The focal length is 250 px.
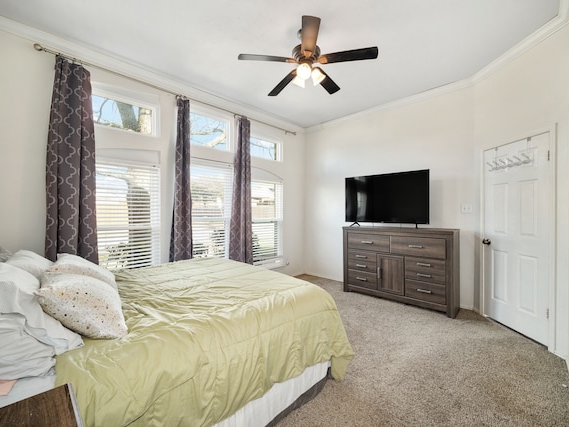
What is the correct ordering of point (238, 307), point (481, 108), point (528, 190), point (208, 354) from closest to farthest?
point (208, 354), point (238, 307), point (528, 190), point (481, 108)

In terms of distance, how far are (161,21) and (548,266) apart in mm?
4224

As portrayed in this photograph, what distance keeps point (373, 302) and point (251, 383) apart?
2.65 metres

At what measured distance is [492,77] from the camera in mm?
2929

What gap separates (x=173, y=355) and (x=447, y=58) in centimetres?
371

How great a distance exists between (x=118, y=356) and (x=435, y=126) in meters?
4.19

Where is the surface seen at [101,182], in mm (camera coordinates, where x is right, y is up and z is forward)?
(-2031, 345, 2896)

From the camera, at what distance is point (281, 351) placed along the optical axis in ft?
4.92

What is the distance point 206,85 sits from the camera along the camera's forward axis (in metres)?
3.48

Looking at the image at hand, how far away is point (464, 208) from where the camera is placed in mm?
3289

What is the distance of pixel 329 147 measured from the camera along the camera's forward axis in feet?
15.9

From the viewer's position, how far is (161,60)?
2935 mm

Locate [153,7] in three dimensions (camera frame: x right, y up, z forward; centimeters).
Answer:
(-109, 173, 217)

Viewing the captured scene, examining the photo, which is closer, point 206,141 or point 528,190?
point 528,190

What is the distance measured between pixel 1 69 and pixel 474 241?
5.33m

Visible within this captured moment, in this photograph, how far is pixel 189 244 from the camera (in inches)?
133

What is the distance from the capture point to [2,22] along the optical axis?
2.34m

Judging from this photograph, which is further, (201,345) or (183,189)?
(183,189)

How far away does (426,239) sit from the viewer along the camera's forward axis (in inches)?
125

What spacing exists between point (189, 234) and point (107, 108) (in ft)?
5.66

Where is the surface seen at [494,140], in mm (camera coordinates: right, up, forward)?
(2472, 858, 2917)

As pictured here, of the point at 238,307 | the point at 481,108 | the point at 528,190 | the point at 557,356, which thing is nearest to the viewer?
the point at 238,307

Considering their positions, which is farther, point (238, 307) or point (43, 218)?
point (43, 218)
